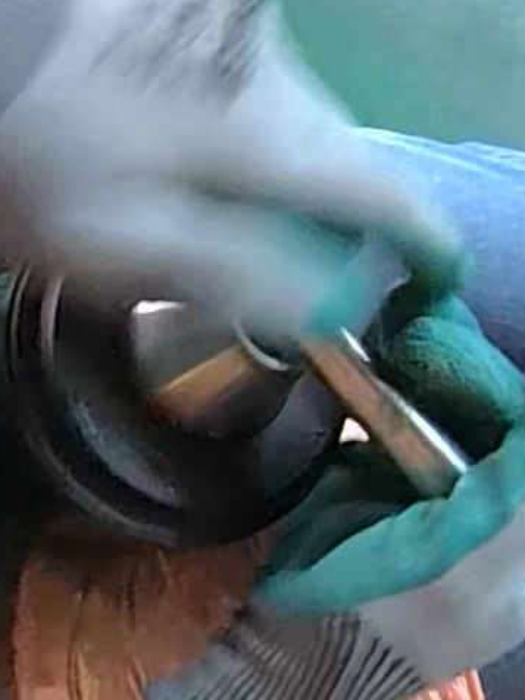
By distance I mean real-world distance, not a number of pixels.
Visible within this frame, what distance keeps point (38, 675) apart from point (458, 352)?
0.736ft

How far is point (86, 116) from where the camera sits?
19.0cm

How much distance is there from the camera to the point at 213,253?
0.645 feet

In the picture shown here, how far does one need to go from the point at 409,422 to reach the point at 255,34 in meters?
0.122

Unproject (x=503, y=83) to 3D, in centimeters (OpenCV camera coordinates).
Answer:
(13.5, -14.9, 49.9)

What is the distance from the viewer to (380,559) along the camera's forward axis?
10.66 inches

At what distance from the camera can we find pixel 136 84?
0.637 feet

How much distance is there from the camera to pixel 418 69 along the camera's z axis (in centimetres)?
49.6

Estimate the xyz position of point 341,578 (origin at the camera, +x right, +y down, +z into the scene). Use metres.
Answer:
(0.023, 0.063, 0.275)

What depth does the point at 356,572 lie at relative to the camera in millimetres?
274

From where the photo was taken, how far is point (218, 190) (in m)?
0.198

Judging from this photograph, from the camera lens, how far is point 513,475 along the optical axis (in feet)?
0.871

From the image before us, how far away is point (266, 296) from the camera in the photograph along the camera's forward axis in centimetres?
19.9

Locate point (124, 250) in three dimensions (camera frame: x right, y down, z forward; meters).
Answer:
(-0.029, -0.021, 0.193)
